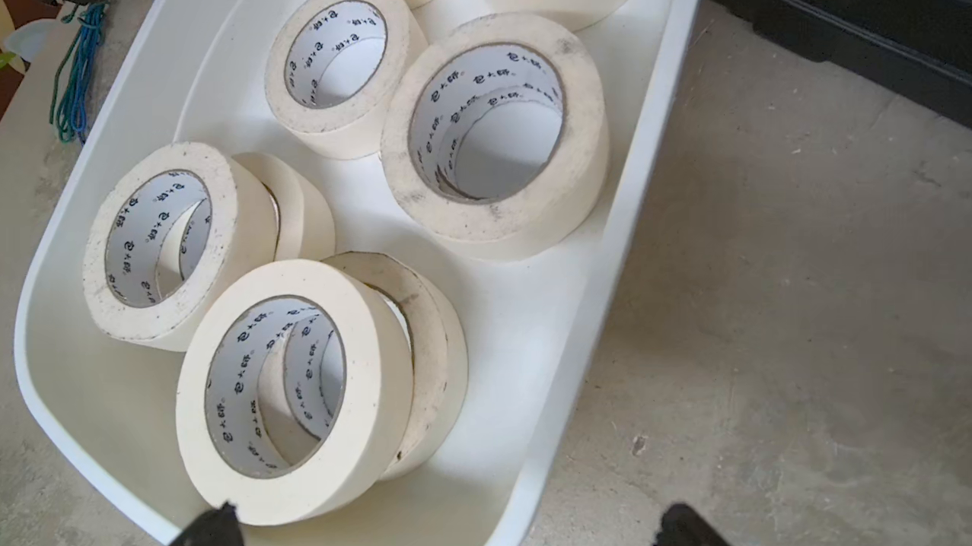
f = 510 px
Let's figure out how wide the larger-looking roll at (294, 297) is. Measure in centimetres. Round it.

12 cm

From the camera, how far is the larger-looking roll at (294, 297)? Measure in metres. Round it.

0.26 m

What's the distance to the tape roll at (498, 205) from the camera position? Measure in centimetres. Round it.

23 cm

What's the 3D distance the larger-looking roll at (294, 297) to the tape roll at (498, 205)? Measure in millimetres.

110 mm

